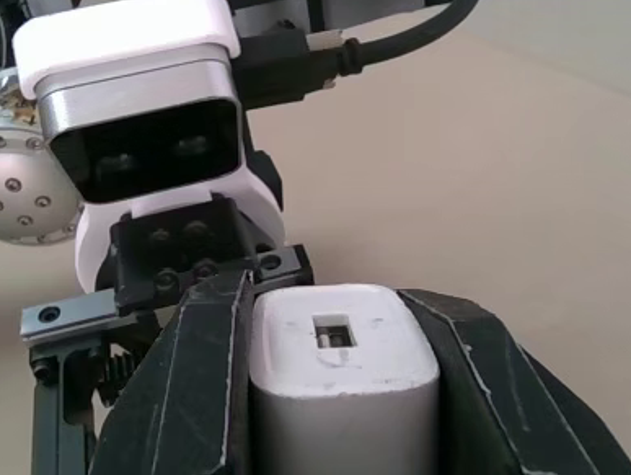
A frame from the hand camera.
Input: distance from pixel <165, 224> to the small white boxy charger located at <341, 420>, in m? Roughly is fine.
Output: 0.12 m
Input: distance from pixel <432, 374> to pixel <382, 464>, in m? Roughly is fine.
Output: 0.01 m
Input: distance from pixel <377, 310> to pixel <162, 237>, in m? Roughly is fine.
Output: 0.10 m
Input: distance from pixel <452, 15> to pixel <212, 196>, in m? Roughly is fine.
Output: 0.09 m
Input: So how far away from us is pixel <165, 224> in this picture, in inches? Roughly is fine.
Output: 7 in
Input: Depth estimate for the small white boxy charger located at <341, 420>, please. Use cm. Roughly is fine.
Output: 7 cm
